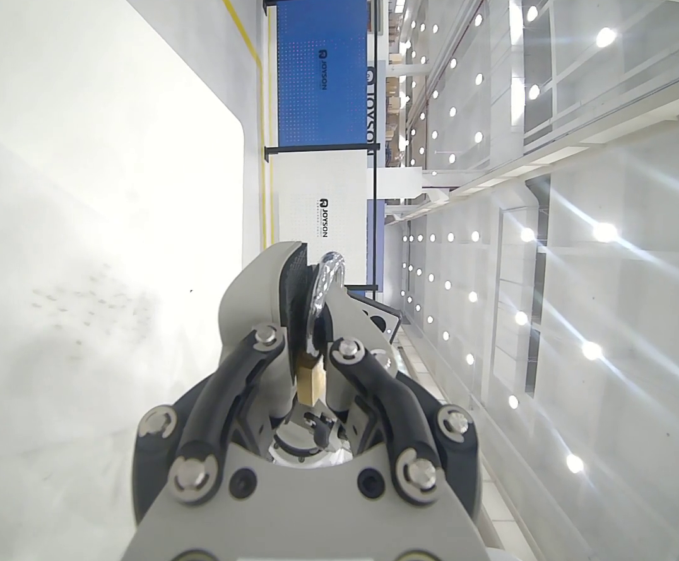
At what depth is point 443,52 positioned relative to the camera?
556.6 centimetres

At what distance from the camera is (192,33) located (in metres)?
1.505

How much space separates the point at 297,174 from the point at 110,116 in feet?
9.628

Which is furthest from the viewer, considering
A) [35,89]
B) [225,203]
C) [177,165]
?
[225,203]

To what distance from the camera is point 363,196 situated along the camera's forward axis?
305.1 centimetres

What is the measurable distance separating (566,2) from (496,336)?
16.615ft

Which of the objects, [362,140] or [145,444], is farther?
[362,140]

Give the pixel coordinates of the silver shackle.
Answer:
[326, 282]

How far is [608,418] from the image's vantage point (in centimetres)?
394.7

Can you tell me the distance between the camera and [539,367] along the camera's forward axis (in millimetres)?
4936

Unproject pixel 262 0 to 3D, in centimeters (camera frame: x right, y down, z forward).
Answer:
(-72.4, -266.3, 264.2)

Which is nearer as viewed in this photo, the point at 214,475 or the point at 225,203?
the point at 214,475

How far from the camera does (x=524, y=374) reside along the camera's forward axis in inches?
206.24

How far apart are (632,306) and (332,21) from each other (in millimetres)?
4620

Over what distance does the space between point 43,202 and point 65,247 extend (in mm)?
39

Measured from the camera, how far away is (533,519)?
5.012 m

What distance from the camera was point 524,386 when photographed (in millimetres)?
5262

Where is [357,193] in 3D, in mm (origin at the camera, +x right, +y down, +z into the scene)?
(181, -880, 3047)
